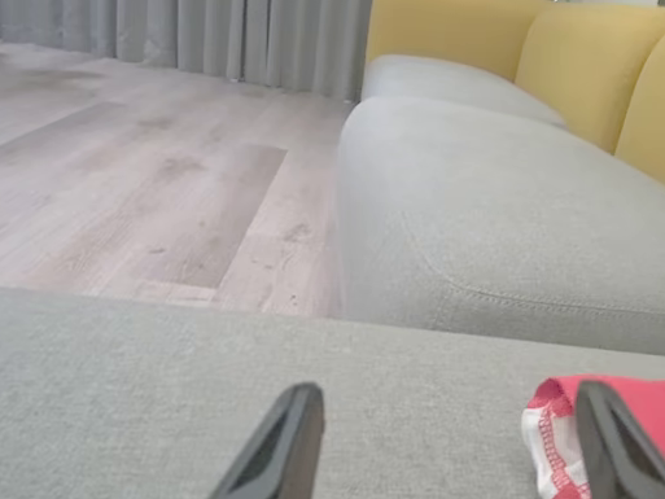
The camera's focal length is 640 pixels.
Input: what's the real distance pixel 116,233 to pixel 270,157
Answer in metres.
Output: 0.86 m.
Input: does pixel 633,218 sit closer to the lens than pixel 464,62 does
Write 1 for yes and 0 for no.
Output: 1
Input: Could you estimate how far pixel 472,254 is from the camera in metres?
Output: 0.61 m.
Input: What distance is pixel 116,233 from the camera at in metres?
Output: 1.44 m.
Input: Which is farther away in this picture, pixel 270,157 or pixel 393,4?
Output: Pixel 393,4.
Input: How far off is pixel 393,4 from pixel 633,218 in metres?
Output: 2.24 m.
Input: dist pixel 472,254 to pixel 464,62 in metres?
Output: 2.30 m.
